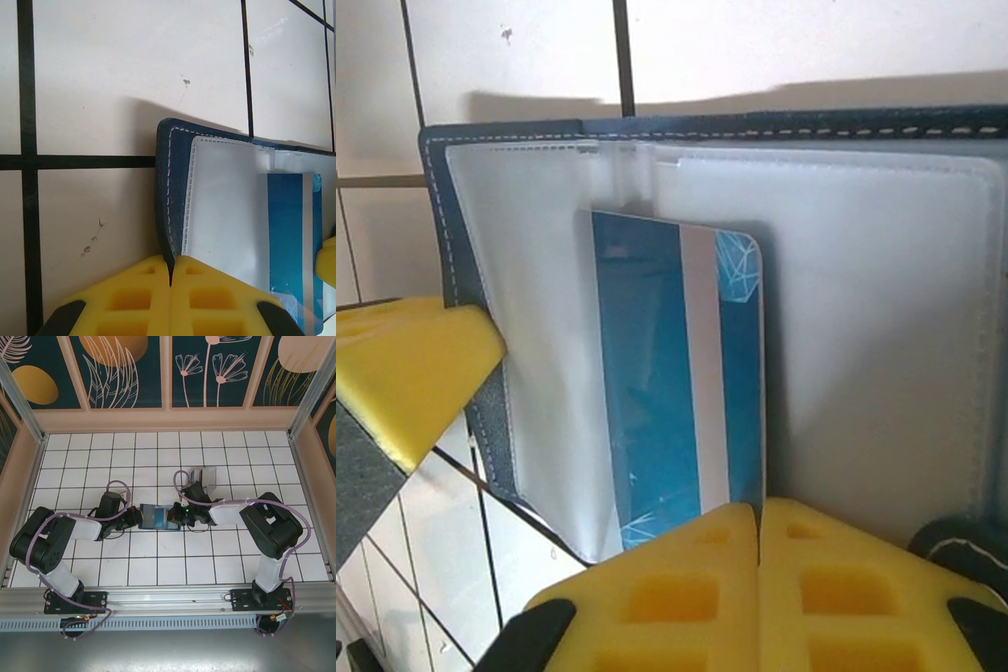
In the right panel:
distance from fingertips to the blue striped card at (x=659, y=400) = 3.0 cm.
